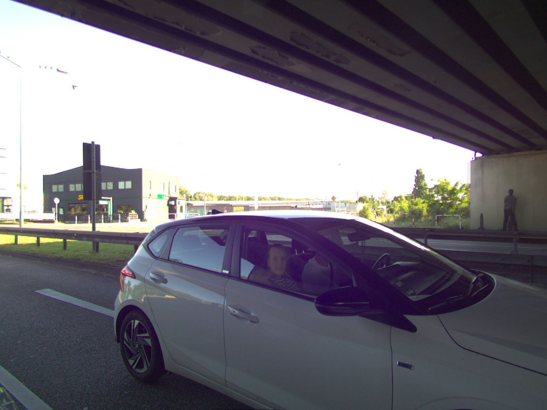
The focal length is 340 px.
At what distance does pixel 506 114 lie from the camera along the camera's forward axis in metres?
13.9

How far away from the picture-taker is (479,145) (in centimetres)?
2172

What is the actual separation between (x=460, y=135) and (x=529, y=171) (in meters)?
6.76

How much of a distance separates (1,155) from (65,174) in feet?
107

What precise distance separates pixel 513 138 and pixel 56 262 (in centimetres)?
2113

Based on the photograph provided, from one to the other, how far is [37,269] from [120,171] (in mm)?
42363

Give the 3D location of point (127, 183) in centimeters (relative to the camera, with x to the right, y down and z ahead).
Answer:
(-2079, -294, 4715)

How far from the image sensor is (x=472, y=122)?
49.3ft

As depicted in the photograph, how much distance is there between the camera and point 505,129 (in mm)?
18321

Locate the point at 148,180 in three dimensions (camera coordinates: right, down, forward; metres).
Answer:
(-18.08, -3.40, 47.97)

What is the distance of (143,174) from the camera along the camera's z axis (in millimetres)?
47011

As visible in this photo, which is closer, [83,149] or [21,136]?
[83,149]

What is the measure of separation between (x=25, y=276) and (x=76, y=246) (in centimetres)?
532

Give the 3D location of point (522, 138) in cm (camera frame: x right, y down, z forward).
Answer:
(1433, -376, 2078)

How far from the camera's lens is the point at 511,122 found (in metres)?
15.1

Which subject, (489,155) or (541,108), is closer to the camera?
(541,108)

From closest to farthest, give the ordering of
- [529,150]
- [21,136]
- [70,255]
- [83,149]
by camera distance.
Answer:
[70,255] < [83,149] < [21,136] < [529,150]

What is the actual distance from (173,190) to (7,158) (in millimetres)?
35451

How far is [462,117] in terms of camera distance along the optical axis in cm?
1414

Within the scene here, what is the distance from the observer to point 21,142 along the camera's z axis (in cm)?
1826

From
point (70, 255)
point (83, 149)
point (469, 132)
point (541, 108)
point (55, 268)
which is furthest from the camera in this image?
point (469, 132)

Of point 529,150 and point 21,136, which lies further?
point 529,150

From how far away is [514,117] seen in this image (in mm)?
14463
